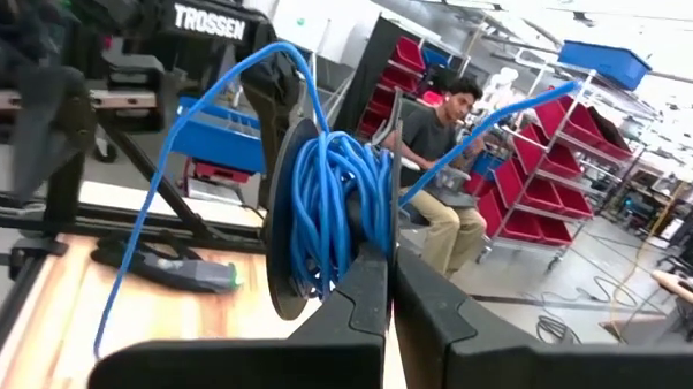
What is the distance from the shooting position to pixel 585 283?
3798 millimetres

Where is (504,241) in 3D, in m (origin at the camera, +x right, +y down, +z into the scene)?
(1.399, 0.412, 3.249)

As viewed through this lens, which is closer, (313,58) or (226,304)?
(226,304)

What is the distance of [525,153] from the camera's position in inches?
122.82

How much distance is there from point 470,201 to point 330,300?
2522 millimetres

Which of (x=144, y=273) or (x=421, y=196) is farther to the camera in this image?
(x=421, y=196)

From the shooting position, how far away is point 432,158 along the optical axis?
2372 millimetres

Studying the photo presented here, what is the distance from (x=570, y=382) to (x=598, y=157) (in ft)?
12.754

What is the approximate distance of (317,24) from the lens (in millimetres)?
4808

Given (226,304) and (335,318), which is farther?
(226,304)

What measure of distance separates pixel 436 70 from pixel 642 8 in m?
2.185

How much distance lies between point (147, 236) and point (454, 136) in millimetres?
2190

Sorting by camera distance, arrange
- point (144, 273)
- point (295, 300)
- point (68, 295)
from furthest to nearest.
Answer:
1. point (144, 273)
2. point (68, 295)
3. point (295, 300)

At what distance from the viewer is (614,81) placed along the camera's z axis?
109.99 inches

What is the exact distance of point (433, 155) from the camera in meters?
2.378

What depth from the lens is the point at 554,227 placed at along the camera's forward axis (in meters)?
3.545

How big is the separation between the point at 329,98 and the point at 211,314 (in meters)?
5.121

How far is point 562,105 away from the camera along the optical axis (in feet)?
9.792

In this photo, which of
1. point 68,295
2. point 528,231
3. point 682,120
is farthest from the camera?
point 682,120

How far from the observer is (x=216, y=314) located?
22.73 inches

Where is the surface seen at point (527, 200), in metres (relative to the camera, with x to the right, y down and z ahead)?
(1.536, 0.054, 3.110)

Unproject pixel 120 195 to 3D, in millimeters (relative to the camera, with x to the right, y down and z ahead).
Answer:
(-451, 1, 747)

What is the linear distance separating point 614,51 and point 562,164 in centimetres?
93.1
